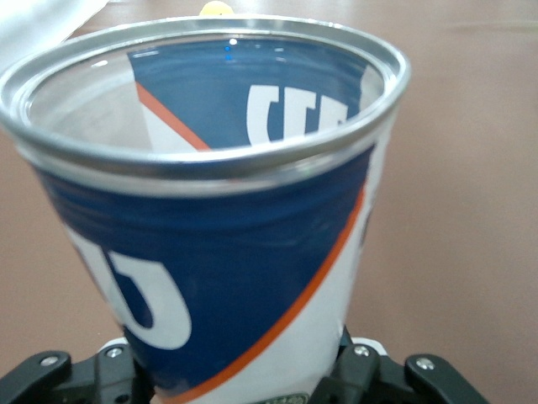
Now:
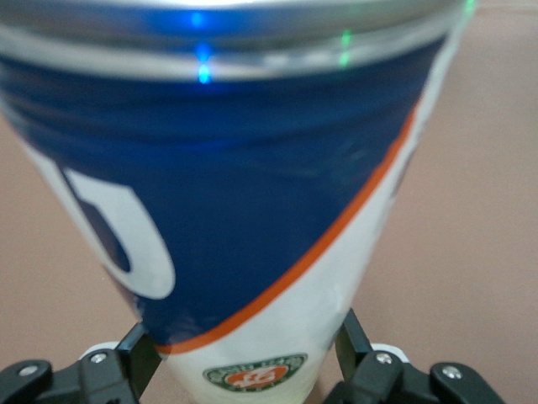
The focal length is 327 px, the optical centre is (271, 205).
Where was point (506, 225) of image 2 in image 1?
[505, 260]
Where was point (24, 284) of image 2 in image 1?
[21, 343]
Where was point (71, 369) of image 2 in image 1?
on the gripper
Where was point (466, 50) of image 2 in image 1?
[457, 71]
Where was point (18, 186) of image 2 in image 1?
[15, 235]
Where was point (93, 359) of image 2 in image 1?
on the gripper
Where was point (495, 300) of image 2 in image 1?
[498, 343]
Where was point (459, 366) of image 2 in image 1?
on the gripper
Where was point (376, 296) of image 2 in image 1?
hidden
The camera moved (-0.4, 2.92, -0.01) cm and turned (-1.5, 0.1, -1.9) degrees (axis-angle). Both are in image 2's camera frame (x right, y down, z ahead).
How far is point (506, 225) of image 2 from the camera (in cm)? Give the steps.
In image 1: (505, 260)
Lens distortion: small
With the camera's turn undone = (505, 260) rotated by (1.5, -0.1, 1.9) degrees = (501, 259)
Disparity in y = 259 - 225 = 34 px
Pixels from centre = 259 - 205 = 54 px
Depth = (focal length * move down - pixels from centre * move ahead) / disparity = (327 * 2.92 - 54 * (-0.01)) / 34 = (954.84 - (-0.54)) / 34 = 955.38 / 34 = 28.1 cm
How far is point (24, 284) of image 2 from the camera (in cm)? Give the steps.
In image 1: (21, 343)
Lens distortion: small
With the camera's turn undone = (21, 343) rotated by (1.5, -0.1, 1.9) degrees = (18, 325)
Disparity in y = 325 - 284 = 41 px
Pixels from centre = 325 - 205 = 120 px
Depth = (focal length * move down - pixels from centre * move ahead) / disparity = (327 * 2.92 - 120 * (-0.01)) / 41 = (954.84 - (-1.2)) / 41 = 956.04 / 41 = 23.3 cm
